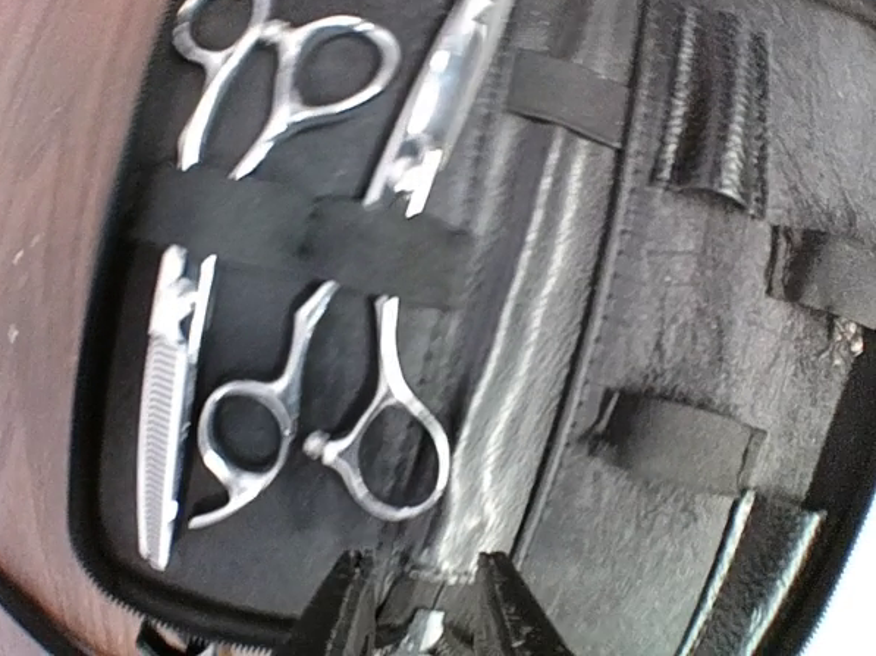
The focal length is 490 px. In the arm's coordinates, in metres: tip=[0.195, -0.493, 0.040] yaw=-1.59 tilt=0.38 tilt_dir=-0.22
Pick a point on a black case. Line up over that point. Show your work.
Black case: pixel (646, 402)
Spot straight below the gripper: (417, 527)
Offset right in the image: about 0.049 m
Offset up in the image: about 0.034 m
Image right, in the arm's axes = (cos(yaw), sin(yaw)) = (cos(-1.59), sin(-1.59)) = (-0.019, -1.000)
Image up, in the arm's axes = (-sin(yaw), cos(yaw)) = (1.000, -0.019)
Move = offset right * image right + offset up * image up = 0.049 * (-0.019, -1.000) + 0.034 * (1.000, -0.019) = (0.033, -0.050) m
New position = tip + move = (0.195, -0.493) + (0.033, -0.050) = (0.228, -0.543) m
Distance to move = sqrt(0.033^2 + (-0.050)^2) = 0.060 m
Lined up to begin with (within 0.02 m)? 0.060 >= 0.02, so no
